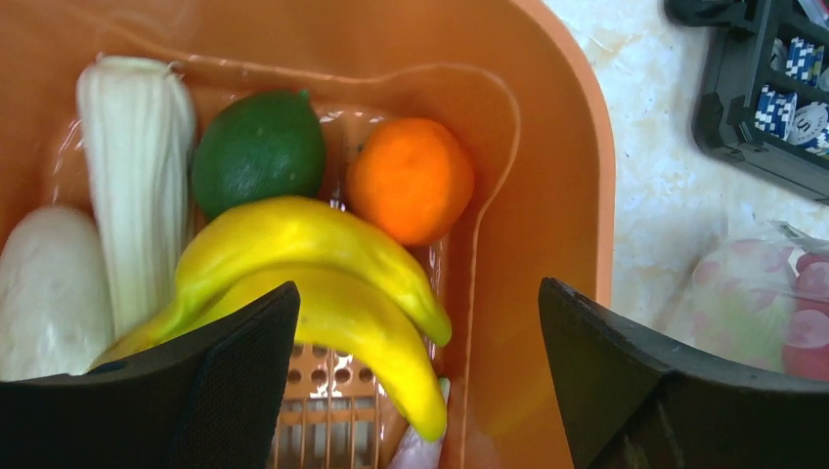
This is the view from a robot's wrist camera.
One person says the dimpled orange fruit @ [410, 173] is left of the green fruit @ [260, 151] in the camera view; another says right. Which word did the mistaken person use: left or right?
Left
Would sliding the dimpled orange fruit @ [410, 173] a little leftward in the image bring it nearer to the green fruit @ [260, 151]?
Yes
